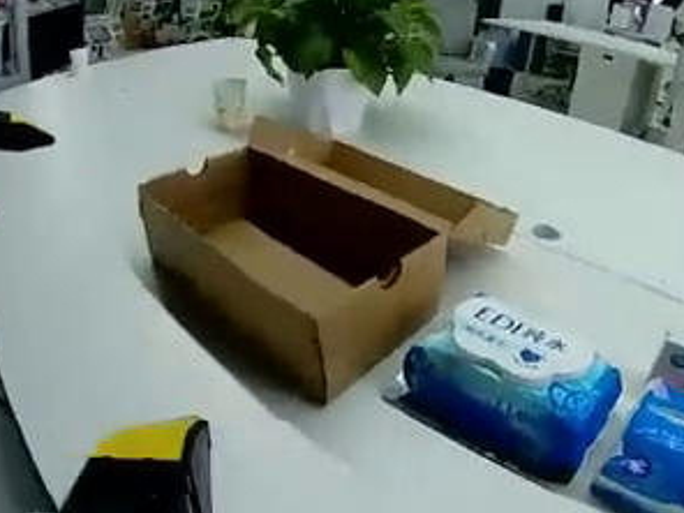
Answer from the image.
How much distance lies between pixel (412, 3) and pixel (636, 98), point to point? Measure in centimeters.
282.4 cm
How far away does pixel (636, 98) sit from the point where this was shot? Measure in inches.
108.2 in
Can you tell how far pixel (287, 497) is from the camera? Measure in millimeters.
300 mm
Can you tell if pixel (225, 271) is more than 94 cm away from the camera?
no
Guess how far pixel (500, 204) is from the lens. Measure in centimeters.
64.7 cm
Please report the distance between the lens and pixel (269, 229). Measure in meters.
0.577 m
